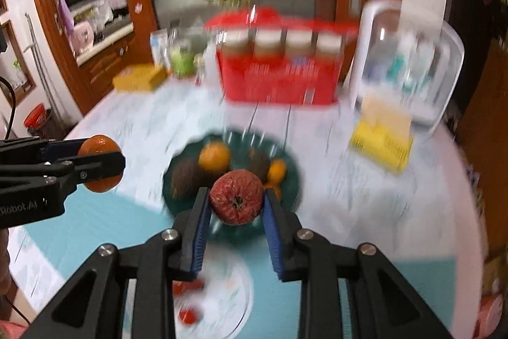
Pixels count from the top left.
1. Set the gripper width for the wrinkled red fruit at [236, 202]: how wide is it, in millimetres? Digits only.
30
